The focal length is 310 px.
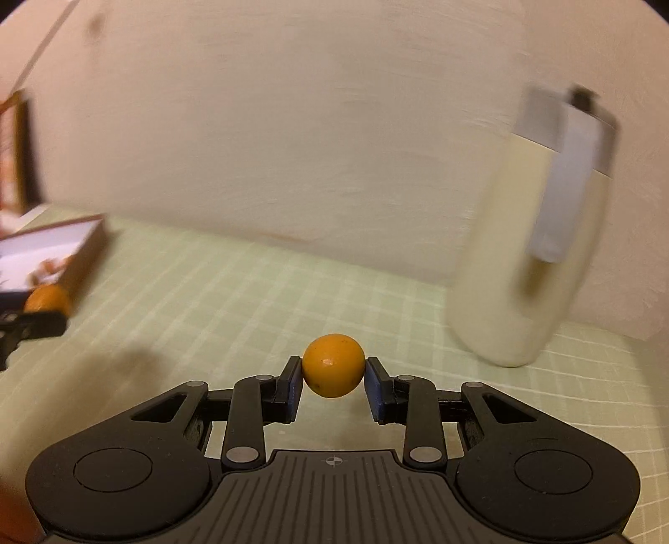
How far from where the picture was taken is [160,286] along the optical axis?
0.330m

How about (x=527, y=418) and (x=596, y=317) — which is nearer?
(x=527, y=418)

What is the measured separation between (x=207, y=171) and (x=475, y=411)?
458 millimetres

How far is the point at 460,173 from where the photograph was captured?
330mm

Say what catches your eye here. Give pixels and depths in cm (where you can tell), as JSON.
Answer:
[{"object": "box", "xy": [63, 239]}, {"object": "jug", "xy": [523, 251], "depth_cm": 22.3}]

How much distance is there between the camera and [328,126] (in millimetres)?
339

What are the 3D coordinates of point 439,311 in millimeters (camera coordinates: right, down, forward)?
(115, 23, 330)

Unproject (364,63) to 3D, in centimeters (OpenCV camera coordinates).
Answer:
(3.3, -25.7, 28.4)

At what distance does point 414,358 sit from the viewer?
0.904 feet

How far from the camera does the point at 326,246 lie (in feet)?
1.420

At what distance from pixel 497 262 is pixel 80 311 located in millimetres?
450

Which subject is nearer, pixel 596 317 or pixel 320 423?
pixel 320 423

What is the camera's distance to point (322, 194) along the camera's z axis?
1.289ft

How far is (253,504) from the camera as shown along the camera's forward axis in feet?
0.142

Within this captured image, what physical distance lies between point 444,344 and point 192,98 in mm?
453

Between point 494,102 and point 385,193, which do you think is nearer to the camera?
point 494,102

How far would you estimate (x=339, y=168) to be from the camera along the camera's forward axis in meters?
0.367

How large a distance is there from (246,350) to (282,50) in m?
0.345
